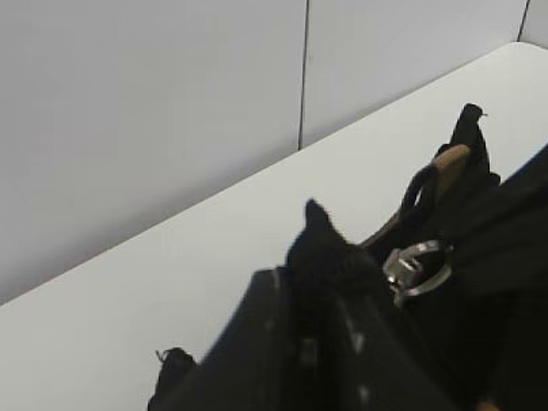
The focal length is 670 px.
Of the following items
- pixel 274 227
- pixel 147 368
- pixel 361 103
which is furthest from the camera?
pixel 361 103

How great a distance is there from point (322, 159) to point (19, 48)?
30.6cm

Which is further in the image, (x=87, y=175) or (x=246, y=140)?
(x=246, y=140)

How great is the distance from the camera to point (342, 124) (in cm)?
71.3

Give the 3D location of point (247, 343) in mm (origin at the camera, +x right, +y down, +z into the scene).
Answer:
(-4, 19, 93)

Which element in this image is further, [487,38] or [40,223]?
[487,38]

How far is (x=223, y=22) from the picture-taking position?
1.723 feet

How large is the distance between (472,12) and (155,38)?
0.465 metres

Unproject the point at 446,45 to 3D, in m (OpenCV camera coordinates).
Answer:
(0.209, -0.193, 0.787)

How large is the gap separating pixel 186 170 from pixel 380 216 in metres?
0.172

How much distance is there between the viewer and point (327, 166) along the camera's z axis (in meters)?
0.628

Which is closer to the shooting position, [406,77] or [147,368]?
[147,368]

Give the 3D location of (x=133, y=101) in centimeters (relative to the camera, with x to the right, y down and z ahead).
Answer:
(-10.6, -7.9, 50.2)

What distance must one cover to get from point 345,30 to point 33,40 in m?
0.319

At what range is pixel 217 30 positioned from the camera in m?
0.525

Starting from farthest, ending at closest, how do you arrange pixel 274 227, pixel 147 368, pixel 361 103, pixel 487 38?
pixel 487 38 > pixel 361 103 > pixel 274 227 > pixel 147 368

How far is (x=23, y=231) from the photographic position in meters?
0.494

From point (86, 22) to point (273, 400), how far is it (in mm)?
408

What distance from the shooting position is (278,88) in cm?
61.2

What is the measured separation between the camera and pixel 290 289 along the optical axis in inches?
4.33

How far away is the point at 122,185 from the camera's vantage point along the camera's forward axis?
537mm

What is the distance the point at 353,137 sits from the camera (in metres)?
0.670

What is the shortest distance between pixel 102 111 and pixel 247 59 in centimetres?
14.0
